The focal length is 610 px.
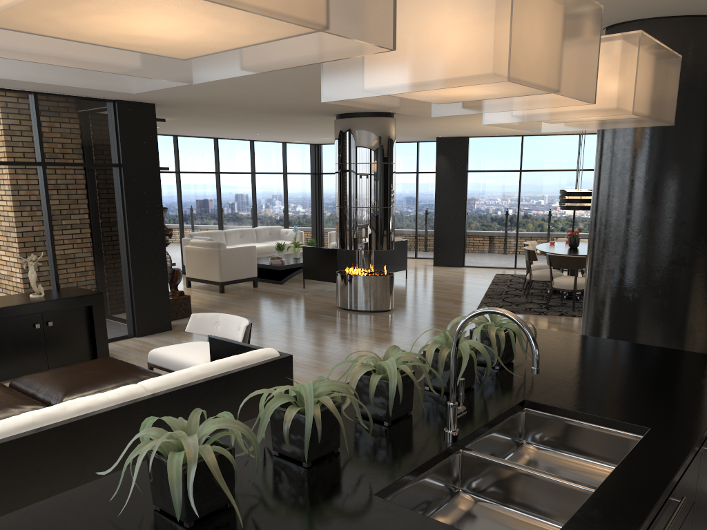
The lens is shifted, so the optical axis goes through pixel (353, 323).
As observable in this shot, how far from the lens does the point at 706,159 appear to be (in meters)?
3.62

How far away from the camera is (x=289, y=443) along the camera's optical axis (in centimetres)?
171

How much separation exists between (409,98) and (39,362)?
5352 mm

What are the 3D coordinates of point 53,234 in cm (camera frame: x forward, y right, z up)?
(650, -320, 95)

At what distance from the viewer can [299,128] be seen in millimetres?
10619

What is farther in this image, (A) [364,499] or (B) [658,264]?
(B) [658,264]

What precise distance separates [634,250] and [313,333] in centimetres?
443

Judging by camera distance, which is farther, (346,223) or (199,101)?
(346,223)

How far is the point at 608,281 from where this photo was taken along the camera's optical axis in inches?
153

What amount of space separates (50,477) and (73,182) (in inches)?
187

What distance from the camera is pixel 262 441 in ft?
6.06

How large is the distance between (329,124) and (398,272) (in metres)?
3.73

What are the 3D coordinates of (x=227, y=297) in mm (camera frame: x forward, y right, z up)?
(9983, -2064, 431)

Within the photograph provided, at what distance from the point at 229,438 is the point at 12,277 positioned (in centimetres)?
549

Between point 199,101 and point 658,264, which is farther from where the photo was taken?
point 199,101

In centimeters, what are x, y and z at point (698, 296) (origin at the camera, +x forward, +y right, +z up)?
(382, 216, 17)

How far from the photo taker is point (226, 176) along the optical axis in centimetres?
1305

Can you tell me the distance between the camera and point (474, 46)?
4.39ft

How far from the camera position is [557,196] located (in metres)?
12.4

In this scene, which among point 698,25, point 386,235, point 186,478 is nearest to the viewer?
point 186,478

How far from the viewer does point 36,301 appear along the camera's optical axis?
576 cm

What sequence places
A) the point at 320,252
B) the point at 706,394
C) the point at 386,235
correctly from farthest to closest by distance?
the point at 320,252
the point at 386,235
the point at 706,394

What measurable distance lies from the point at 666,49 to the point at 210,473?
2091mm
